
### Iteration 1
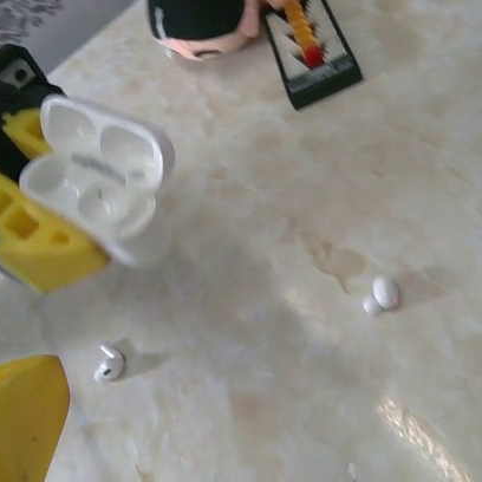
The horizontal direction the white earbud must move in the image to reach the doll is right.
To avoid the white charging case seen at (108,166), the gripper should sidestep right.
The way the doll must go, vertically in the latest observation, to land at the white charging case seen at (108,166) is down.

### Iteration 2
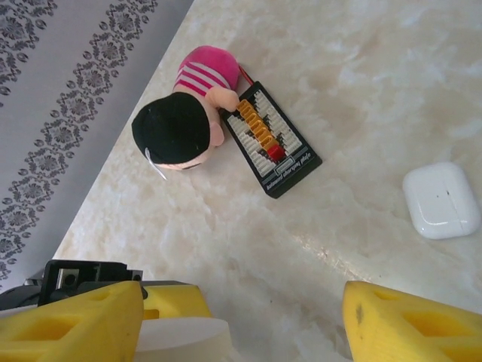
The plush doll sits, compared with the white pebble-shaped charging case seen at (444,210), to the left in the photo.
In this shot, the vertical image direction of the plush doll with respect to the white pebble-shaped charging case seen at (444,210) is up.
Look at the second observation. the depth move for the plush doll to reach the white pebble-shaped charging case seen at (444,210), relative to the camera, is closer
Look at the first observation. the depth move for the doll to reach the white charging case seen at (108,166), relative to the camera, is closer
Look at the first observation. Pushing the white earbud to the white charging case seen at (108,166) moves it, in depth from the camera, closer
